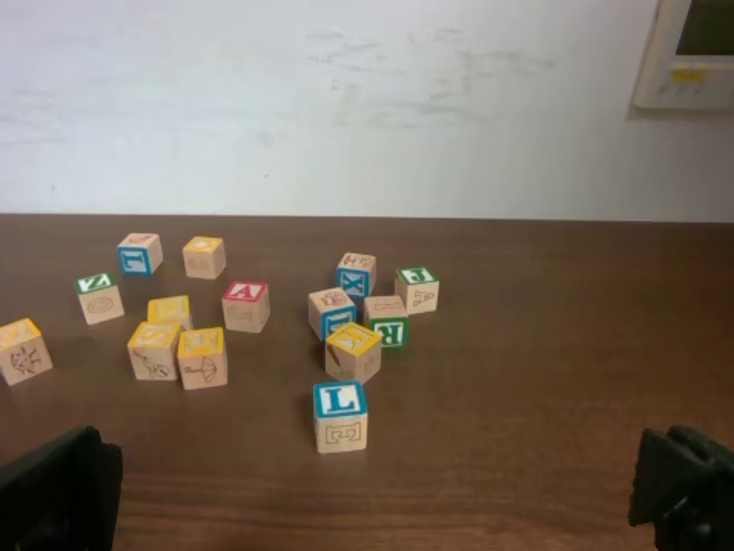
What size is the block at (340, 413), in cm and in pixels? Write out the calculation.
Physical span ≈ 4.2 cm
Opposite edges: (338, 382), (344, 451)
Span in the image = sqrt((344 - 338)^2 + (451 - 382)^2) = 69 px
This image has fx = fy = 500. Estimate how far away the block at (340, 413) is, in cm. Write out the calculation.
Depth = focal length * physical span / span in the image = 500 * 4.2 / 69 = 30.4 cm
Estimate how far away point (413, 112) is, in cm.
57.3
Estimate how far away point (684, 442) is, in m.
0.079
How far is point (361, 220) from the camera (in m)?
0.626
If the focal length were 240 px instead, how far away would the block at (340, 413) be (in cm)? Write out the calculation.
Depth = focal length * physical span / span in the image = 240 * 4.2 / 69 = 14.6 cm
